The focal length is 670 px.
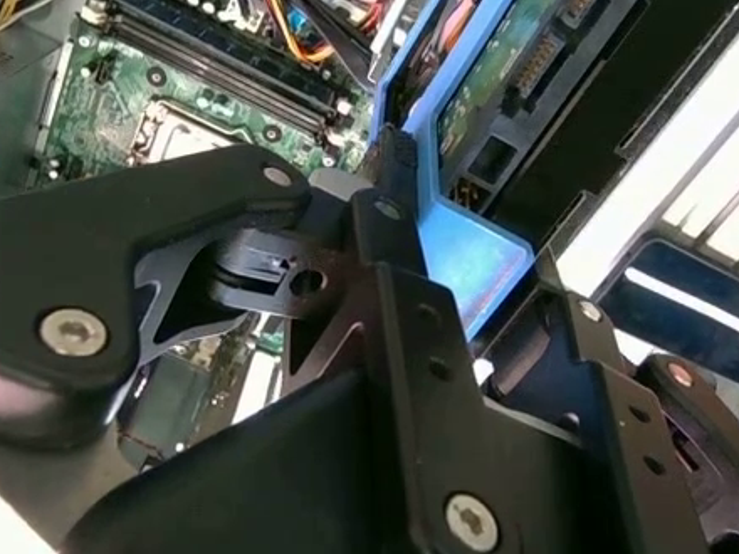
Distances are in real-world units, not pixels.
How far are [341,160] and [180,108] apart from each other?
102 mm

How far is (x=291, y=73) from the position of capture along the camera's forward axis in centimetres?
38.2

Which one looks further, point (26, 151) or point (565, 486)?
point (26, 151)

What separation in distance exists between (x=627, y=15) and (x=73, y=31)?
0.370 m

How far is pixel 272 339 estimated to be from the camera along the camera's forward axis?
505mm

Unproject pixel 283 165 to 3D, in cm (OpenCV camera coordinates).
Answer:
(-1.4, -1.9, 11.2)

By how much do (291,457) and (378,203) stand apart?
5.7 cm

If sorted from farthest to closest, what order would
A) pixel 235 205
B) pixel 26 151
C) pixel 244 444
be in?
pixel 26 151, pixel 235 205, pixel 244 444

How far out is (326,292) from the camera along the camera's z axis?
4.32 inches

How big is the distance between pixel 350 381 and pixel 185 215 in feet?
0.105

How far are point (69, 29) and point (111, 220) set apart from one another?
1.214ft

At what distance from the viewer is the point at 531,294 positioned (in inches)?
5.12

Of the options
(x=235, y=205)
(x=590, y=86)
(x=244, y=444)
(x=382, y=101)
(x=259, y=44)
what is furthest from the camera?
(x=259, y=44)

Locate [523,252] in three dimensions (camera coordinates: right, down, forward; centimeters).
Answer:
(3.0, -0.5, 12.7)

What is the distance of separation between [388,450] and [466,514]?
0.010m

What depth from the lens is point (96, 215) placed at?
3.28 inches

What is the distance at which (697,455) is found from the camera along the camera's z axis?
0.106 m

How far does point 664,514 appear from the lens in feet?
0.254

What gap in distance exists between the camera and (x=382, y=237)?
10.6 centimetres

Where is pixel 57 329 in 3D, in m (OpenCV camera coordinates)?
(-0.031, 0.005, 0.068)

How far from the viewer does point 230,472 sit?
2.56 inches

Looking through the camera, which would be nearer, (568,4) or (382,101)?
(568,4)

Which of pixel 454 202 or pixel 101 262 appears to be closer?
pixel 101 262
